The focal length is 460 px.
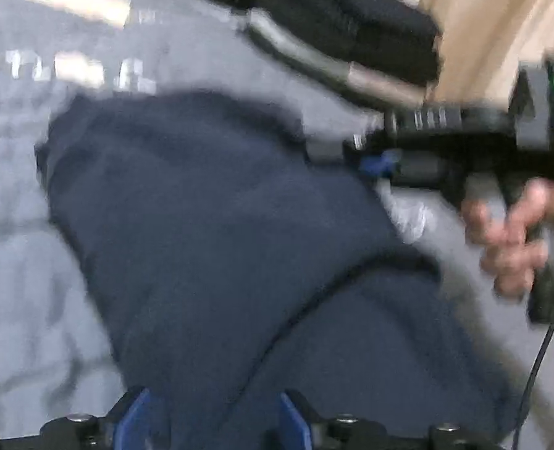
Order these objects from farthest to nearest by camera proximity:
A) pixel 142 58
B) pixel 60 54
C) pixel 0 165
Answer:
pixel 142 58, pixel 60 54, pixel 0 165

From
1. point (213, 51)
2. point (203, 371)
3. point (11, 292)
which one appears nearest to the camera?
point (203, 371)

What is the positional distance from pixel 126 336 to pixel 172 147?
0.129 metres

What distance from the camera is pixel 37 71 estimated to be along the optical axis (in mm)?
410

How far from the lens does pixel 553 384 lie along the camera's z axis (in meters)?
0.396

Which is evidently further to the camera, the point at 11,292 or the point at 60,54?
the point at 60,54

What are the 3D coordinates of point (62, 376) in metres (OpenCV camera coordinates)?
(-0.095, 0.067, 0.182)

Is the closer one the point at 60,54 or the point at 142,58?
the point at 60,54

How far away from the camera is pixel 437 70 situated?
0.869m

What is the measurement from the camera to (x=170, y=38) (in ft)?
2.280

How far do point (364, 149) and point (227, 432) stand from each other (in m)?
0.216

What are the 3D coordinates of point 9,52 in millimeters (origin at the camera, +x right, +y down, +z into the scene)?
(-283, -202, 421)

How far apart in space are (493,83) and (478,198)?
1.443 meters

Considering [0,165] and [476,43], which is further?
[476,43]

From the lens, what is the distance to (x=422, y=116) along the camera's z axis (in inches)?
10.94

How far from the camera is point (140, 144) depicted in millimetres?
273

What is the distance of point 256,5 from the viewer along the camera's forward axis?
92.4 cm

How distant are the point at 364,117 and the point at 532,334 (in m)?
0.449

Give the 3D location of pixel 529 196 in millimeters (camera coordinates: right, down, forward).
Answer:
(166, -23, 269)

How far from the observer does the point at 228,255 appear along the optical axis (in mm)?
220

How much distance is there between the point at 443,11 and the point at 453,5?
0.177 feet

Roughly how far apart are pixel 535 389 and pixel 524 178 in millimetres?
217

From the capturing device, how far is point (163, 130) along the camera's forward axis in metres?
0.281
